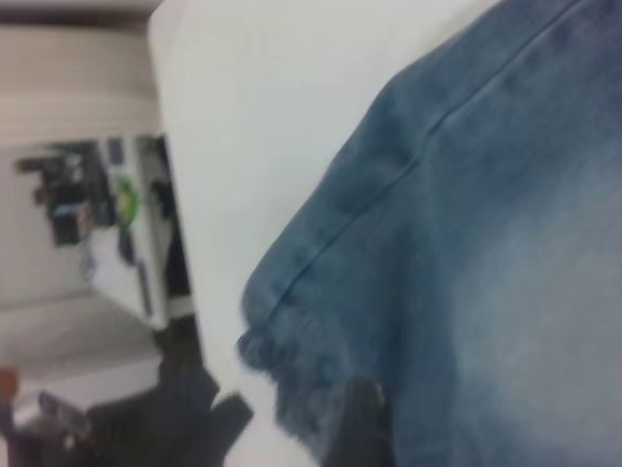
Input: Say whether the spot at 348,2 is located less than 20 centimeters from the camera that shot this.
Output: no
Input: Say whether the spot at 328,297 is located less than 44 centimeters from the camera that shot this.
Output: yes
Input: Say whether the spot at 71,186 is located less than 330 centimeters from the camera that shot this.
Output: yes
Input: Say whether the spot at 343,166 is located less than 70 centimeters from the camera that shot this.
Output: yes
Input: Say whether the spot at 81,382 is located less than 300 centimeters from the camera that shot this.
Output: yes
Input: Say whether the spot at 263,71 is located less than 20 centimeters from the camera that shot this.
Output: no
